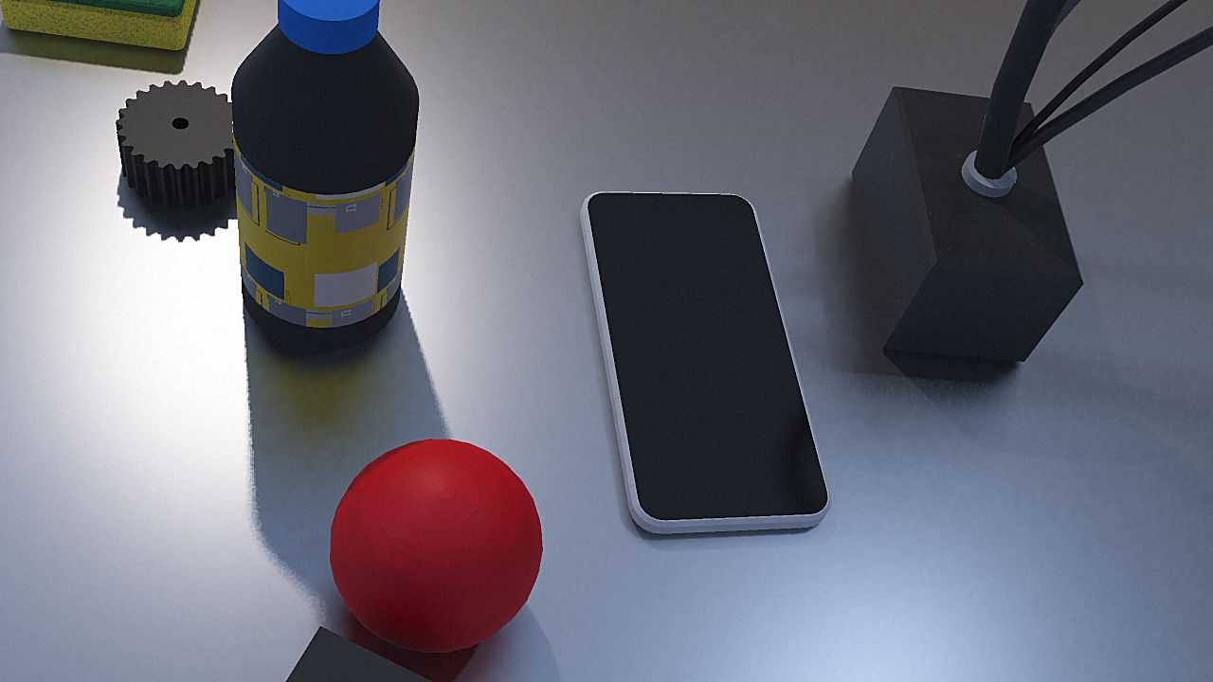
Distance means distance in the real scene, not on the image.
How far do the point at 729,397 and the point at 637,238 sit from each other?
81 mm

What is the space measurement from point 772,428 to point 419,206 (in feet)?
0.555

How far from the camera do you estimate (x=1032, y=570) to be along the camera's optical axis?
1.649 feet

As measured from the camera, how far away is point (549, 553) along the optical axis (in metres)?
0.470

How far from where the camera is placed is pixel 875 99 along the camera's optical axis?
0.639 m

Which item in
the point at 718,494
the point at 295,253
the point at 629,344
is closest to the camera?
the point at 295,253

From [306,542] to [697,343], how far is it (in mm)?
167

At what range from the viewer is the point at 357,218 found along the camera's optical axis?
445 mm

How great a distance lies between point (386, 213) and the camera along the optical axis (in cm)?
45.4

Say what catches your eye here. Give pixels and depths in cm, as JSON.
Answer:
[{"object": "bottle", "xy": [323, 174], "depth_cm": 42.3}, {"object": "phone", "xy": [700, 366], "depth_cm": 51.9}]

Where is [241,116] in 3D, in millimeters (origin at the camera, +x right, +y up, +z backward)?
(-114, 70, -423)

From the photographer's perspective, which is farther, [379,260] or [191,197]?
[191,197]

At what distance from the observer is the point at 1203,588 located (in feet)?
1.680

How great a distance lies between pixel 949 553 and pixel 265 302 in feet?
0.873

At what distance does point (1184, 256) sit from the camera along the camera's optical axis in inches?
24.26

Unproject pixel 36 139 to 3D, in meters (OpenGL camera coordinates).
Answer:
(-0.225, 0.079, -0.534)

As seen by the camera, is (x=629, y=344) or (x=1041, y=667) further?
(x=629, y=344)

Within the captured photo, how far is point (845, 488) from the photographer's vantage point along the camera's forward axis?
50.9 cm
